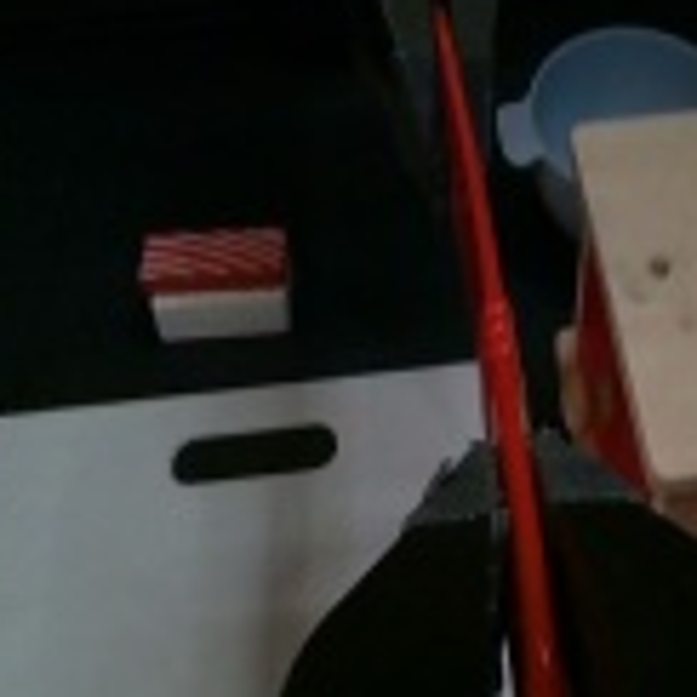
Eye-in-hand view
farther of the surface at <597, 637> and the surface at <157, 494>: The surface at <157, 494>.
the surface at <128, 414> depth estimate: 467mm.
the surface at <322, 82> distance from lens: 597mm.
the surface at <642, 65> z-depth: 507mm.
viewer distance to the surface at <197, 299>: 476mm.
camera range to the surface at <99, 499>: 442mm.
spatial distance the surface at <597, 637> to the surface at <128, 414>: 403mm.
